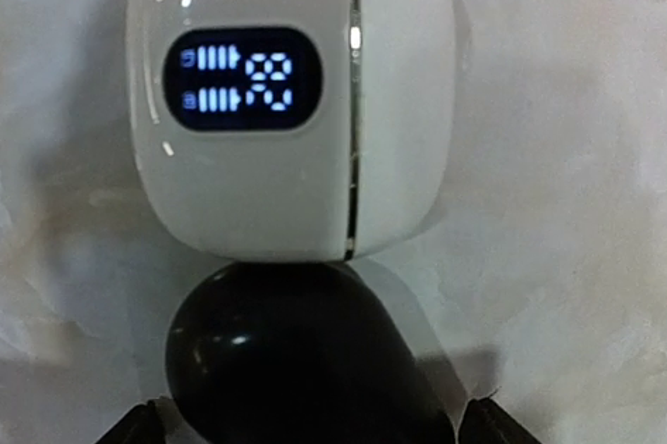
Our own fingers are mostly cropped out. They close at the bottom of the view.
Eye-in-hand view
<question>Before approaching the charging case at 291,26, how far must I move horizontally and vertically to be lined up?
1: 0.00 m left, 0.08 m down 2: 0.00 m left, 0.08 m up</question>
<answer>2</answer>
